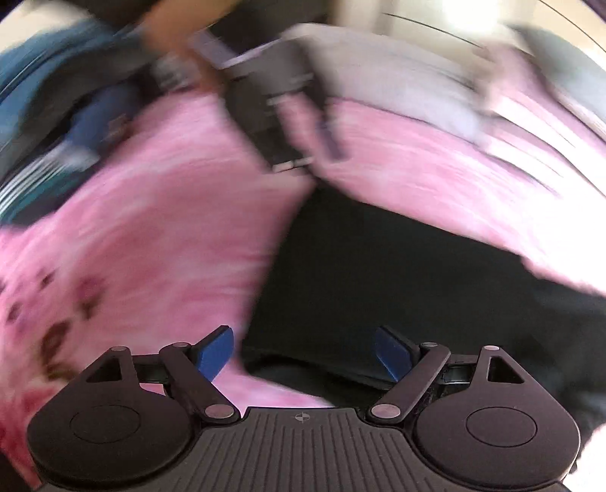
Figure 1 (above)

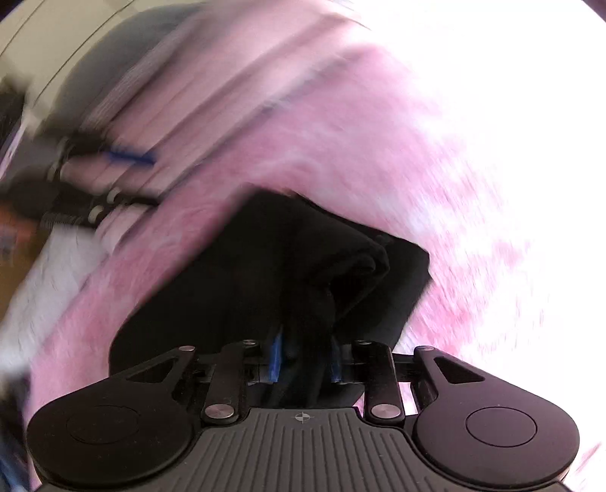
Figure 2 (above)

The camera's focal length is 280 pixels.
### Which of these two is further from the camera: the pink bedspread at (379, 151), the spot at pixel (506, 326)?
The pink bedspread at (379, 151).

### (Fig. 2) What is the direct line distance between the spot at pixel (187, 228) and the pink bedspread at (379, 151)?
33.9cm.

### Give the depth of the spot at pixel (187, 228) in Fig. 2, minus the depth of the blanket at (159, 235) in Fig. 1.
20.3cm.

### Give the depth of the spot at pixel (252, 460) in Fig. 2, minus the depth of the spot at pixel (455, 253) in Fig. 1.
-26.0cm.

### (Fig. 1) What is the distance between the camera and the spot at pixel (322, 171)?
35.5cm.

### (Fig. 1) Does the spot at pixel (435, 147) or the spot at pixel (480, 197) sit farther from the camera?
The spot at pixel (435, 147).

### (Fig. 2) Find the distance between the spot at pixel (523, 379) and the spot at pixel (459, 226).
14.0cm.

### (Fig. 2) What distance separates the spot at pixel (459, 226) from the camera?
21.6cm.

